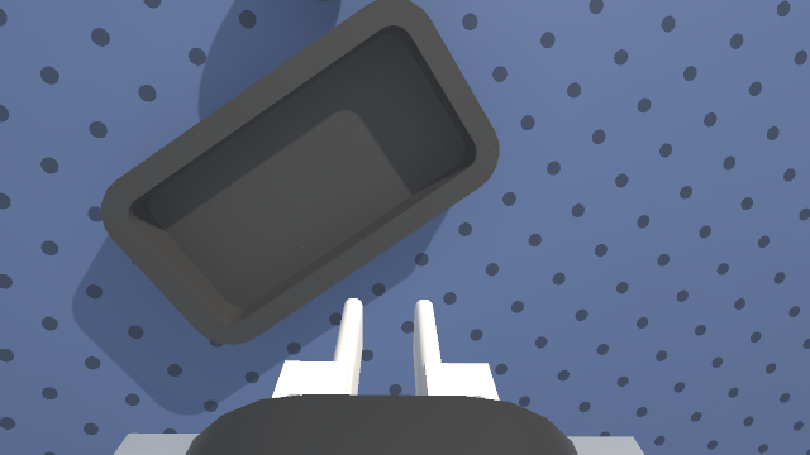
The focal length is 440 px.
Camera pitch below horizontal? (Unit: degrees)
74
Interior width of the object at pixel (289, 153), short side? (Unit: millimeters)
54
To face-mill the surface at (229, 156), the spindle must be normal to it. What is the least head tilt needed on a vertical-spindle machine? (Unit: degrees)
0
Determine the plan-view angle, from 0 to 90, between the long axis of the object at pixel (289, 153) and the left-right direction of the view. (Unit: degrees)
33
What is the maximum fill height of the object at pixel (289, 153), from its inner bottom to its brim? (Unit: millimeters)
15
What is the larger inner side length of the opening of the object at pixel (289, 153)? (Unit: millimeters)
111
